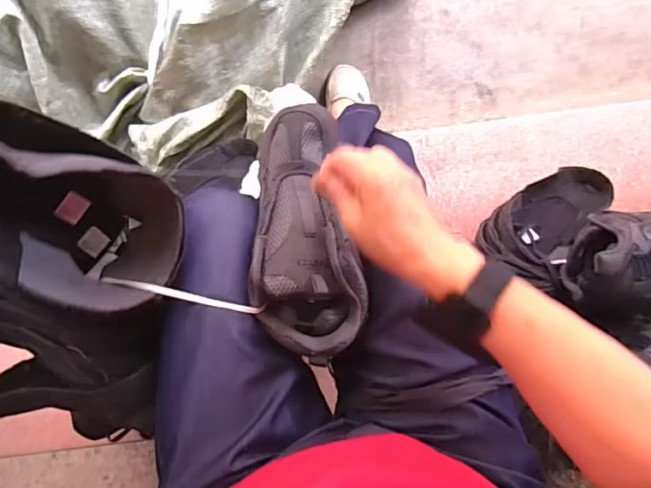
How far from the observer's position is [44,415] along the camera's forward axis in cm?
86.5

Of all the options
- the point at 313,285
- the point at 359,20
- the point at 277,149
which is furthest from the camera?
the point at 359,20

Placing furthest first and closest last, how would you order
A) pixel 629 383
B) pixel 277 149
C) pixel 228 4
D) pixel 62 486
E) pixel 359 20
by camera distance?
pixel 359 20, pixel 62 486, pixel 228 4, pixel 277 149, pixel 629 383

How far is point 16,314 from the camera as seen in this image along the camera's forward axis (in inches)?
20.24

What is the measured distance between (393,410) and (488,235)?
0.46 meters

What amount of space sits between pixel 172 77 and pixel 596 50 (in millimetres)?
820

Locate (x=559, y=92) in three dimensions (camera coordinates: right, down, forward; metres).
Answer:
(0.453, -0.296, 0.990)

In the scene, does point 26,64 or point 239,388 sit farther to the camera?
point 26,64

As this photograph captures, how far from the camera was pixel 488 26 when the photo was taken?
1010 millimetres

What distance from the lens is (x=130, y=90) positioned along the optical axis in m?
0.84

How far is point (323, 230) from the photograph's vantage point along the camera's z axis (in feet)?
1.49

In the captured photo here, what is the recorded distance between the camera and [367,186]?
366 millimetres

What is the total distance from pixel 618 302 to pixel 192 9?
74.8 cm

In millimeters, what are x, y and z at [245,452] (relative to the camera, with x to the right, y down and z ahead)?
(-72, 183, 438)

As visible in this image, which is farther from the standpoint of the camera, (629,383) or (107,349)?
(107,349)

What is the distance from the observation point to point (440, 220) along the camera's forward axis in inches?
37.21

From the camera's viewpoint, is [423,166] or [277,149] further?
[423,166]

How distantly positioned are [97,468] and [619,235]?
0.93 meters

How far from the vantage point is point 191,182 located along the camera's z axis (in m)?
0.79

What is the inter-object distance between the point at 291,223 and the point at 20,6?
59.7 cm

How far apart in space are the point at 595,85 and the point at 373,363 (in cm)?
82.3

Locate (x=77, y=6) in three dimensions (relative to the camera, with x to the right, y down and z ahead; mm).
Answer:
(-376, -359, 732)

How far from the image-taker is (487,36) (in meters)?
1.01
